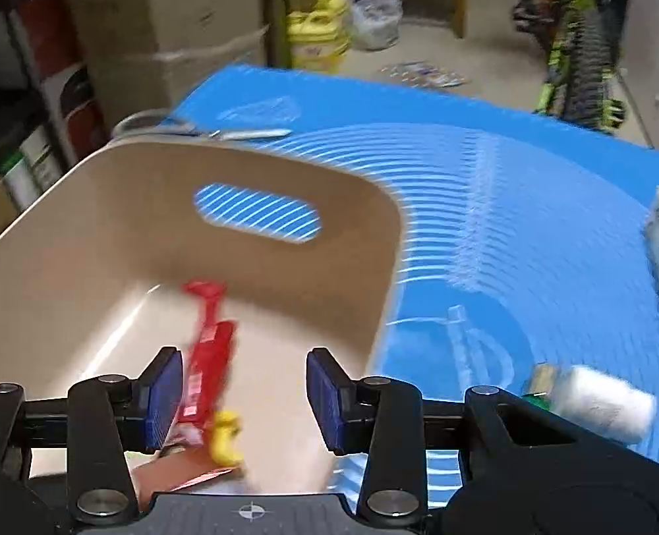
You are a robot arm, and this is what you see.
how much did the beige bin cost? can't tell from the photo
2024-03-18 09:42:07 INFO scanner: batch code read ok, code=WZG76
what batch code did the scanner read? WZG76
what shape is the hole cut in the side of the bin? it's a long oval with rounded ends.
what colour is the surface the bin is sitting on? it's bright blue with some white lines.
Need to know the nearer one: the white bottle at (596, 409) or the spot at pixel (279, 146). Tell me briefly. The white bottle at (596, 409).
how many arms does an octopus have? eight arms
